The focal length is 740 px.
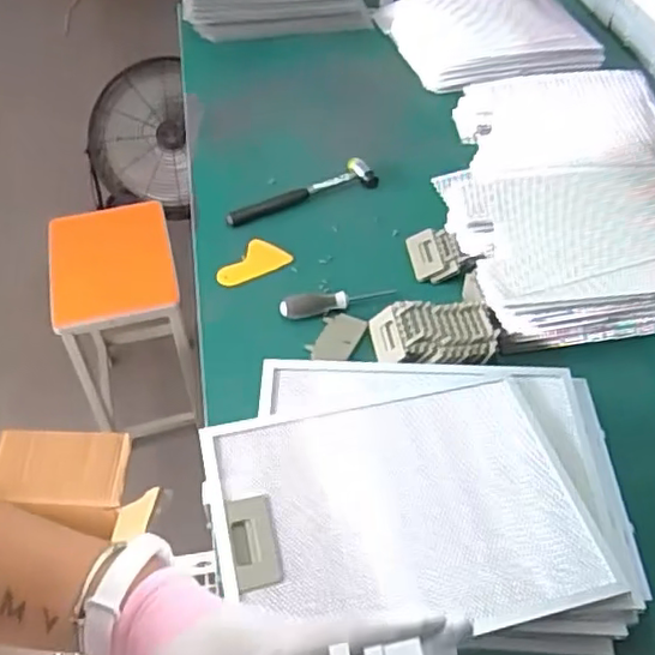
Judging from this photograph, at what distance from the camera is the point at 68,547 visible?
0.42 meters

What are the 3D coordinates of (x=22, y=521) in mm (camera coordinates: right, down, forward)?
(-174, 110, 424)

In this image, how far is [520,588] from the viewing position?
64.1 cm

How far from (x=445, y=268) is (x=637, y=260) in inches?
9.47

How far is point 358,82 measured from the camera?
1401 millimetres

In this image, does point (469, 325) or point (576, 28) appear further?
point (576, 28)

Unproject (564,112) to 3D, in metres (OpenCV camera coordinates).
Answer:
(0.377, -0.343, 1.158)

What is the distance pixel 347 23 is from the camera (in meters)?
1.45

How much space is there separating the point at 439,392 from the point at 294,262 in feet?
1.15

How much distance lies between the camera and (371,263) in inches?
41.07

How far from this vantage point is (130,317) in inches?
53.64

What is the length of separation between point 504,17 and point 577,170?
471 millimetres

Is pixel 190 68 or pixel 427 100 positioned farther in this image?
pixel 190 68

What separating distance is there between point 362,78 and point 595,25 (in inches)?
17.80

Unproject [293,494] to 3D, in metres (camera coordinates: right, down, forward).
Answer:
(-0.033, 0.163, 0.724)

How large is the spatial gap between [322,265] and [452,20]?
2.190 feet

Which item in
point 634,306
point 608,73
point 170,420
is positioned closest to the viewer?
point 634,306

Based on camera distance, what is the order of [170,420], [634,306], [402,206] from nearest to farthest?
[634,306]
[402,206]
[170,420]

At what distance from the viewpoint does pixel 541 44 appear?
4.144 ft

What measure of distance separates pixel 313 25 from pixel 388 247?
0.64 meters

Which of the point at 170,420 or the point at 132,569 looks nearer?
the point at 132,569

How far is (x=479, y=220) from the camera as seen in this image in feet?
3.35

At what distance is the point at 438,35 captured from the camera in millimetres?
1425
